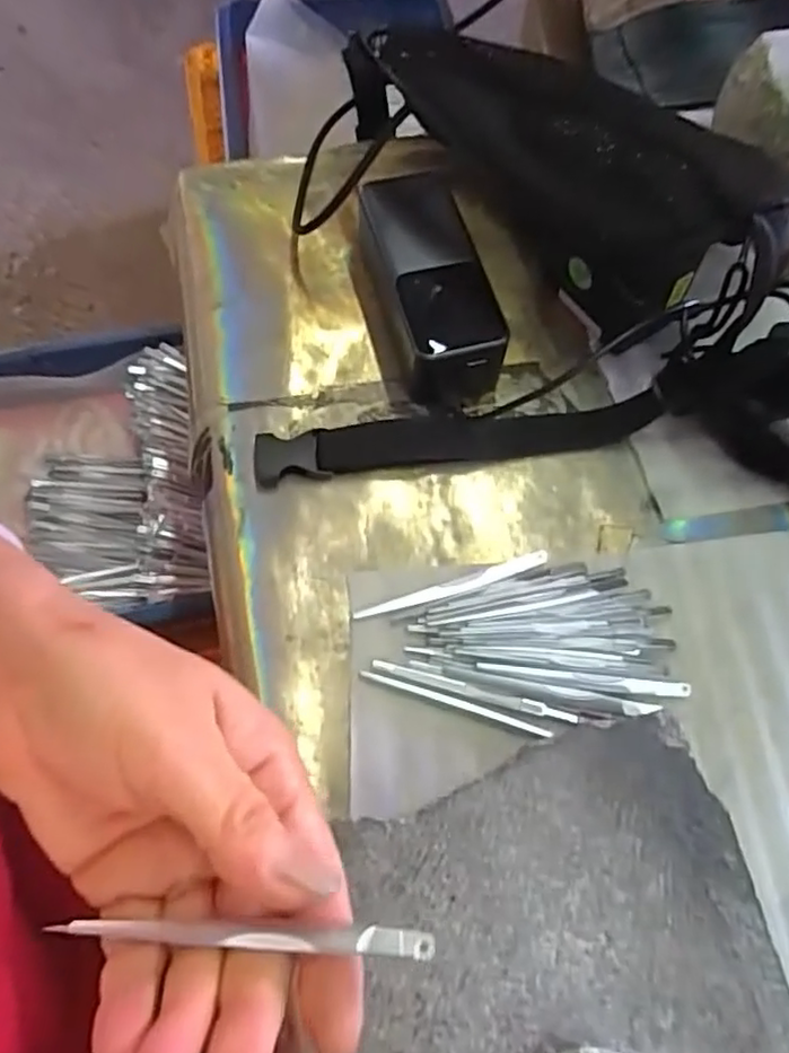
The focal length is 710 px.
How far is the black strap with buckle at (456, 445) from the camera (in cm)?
39.3
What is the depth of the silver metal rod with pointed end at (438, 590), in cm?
36.1
